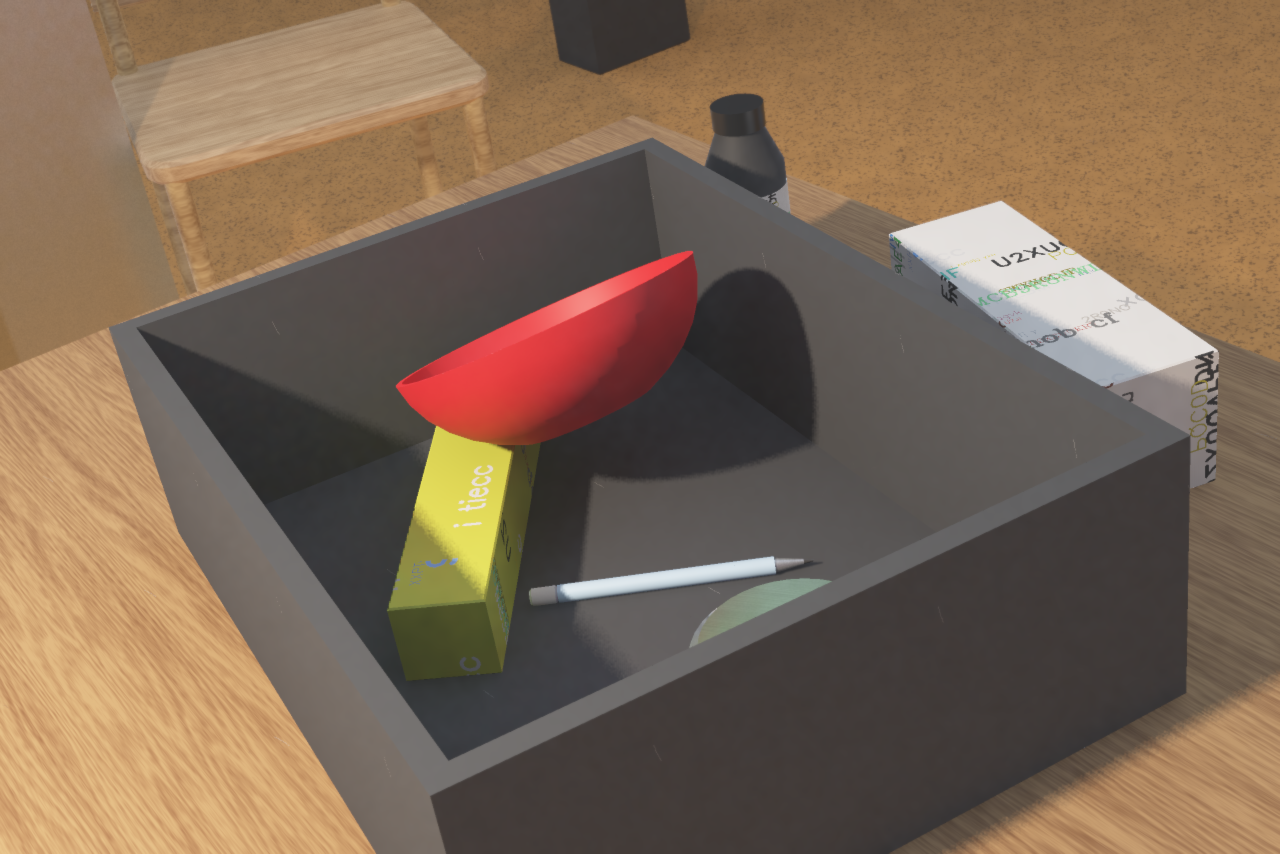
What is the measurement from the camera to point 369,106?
217.9 cm

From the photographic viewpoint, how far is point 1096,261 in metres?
2.538

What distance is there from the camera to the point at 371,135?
11.149ft

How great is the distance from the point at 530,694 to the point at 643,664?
5.0cm

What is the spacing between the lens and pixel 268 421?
2.932 ft

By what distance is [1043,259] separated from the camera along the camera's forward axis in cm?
87.6

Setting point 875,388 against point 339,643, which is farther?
point 875,388

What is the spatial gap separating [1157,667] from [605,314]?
0.879ft

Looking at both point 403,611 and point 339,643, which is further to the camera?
point 403,611

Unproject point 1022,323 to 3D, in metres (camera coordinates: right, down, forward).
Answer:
(0.178, -0.048, 0.825)

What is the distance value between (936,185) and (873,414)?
6.838 ft

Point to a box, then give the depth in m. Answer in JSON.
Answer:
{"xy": [462, 558], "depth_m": 0.773}

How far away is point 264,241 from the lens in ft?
9.965

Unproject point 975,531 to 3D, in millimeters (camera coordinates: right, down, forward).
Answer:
(114, 36, 604)

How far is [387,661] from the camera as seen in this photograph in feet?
2.571

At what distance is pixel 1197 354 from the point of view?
77.9cm

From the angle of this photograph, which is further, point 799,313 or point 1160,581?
point 799,313

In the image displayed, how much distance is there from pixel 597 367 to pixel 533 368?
0.029 metres
